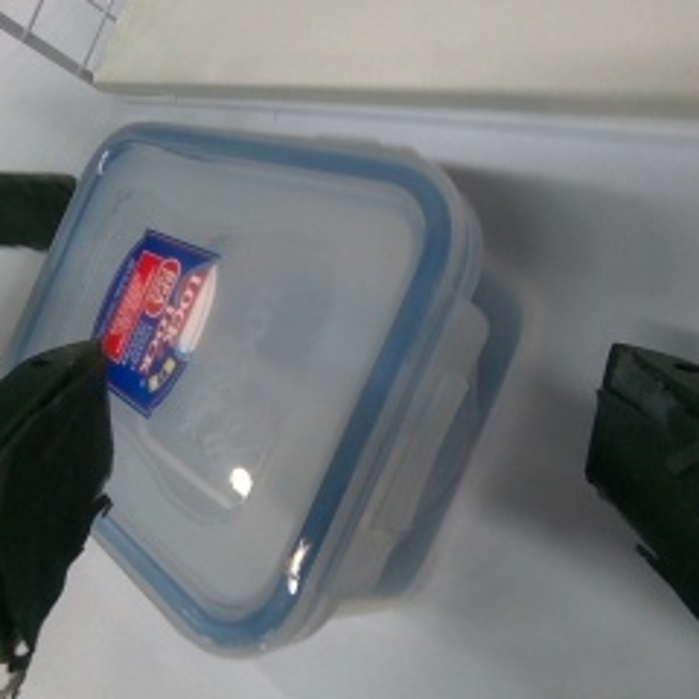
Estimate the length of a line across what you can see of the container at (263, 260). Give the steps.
True size ≈ 9.7 cm
Opposite edges: (207, 647), (277, 136)
Apparent size = √((277 − 207)² + (647 − 136)²) = 516 px
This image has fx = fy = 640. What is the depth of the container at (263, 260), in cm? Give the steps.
Depth = focal length × true size ÷ apparent size = 640 × 9.7 ÷ 516 = 12.0 cm
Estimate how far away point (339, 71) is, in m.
0.176
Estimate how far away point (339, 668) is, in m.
0.144
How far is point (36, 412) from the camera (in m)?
0.076
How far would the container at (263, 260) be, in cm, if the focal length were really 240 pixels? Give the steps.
Depth = focal length × true size ÷ apparent size = 240 × 9.7 ÷ 516 = 4.5 cm
